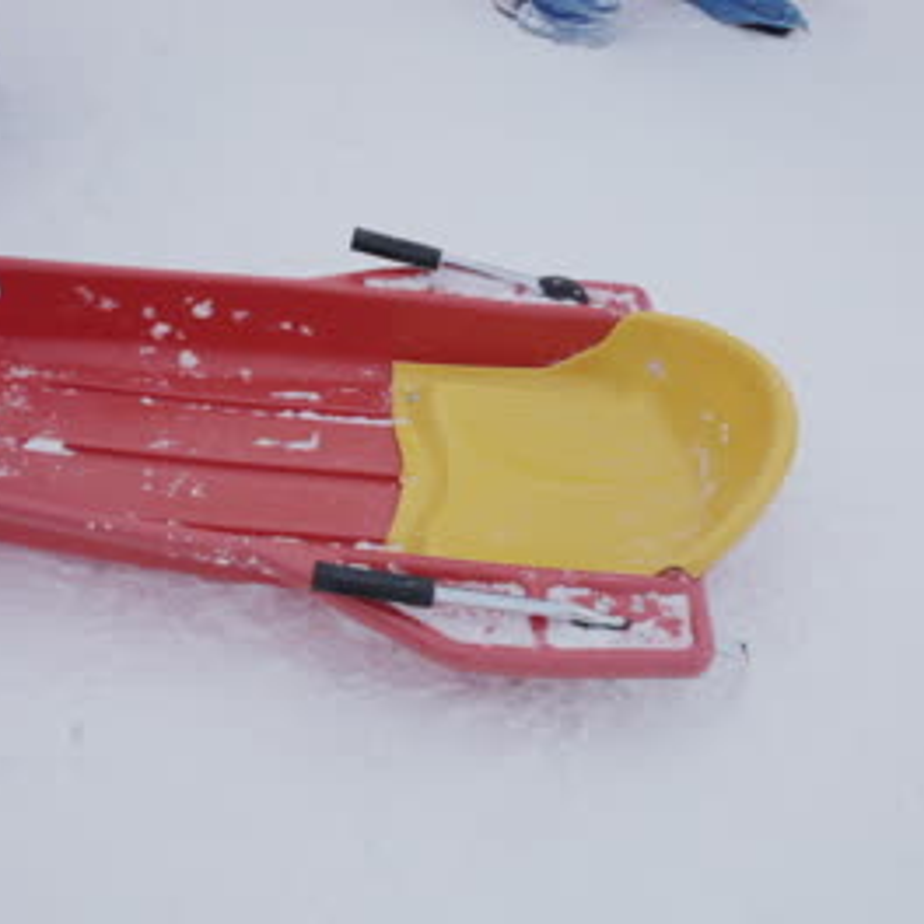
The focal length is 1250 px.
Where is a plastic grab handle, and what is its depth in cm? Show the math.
Location: (372, 582)
Edge pixels: (313, 575), (435, 593)
Apparent size = √((435 − 313)² + (593 − 575)²) = 123 px
True size ≈ 12.0 cm
Depth = focal length × true size / apparent size = 1250 × 12.0 / 123 = 122.0 cm
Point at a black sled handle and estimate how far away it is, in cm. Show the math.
Location: (463, 264)
Edge pixels: (355, 239), (589, 295)
Apparent size = √((589 − 355)² + (295 − 239)²) = 241 px
True size ≈ 30.4 cm
Depth = focal length × true size / apparent size = 1250 × 30.4 / 241 = 157.7 cm
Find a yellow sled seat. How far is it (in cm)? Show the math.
Location: (593, 453)
Edge pixels: (404, 477), (792, 428)
Apparent size = √((792 − 404)² + (477 − 428)²) = 391 px
True size ≈ 46.0 cm
Depth = focal length × true size / apparent size = 1250 × 46.0 / 391 = 147.1 cm
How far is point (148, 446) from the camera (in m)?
1.46
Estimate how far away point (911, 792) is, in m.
1.33
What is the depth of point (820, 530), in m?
1.56
